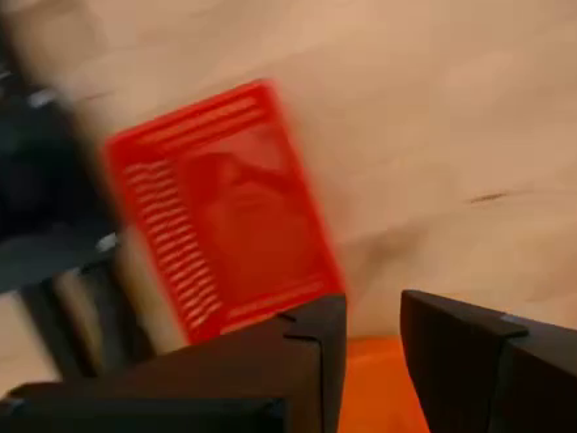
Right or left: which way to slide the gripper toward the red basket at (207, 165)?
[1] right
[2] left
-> [2]
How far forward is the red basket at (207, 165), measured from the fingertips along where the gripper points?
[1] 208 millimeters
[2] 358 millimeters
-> [1]
